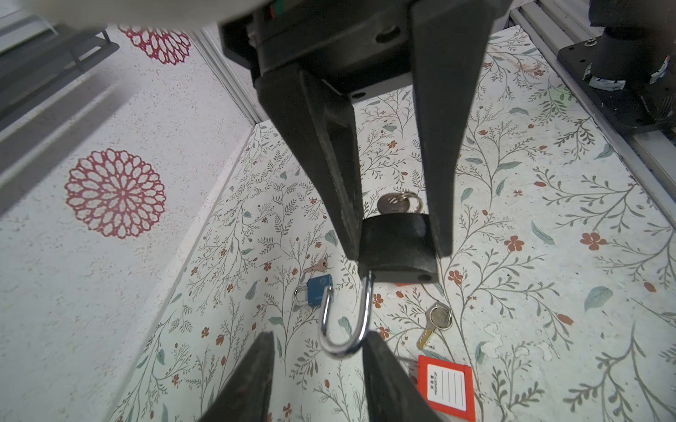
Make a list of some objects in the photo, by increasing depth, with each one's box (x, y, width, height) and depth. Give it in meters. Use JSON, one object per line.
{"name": "brass key", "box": [417, 301, 36, 49], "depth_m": 0.260}
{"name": "blue padlock", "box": [293, 274, 39, 33], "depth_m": 0.335}

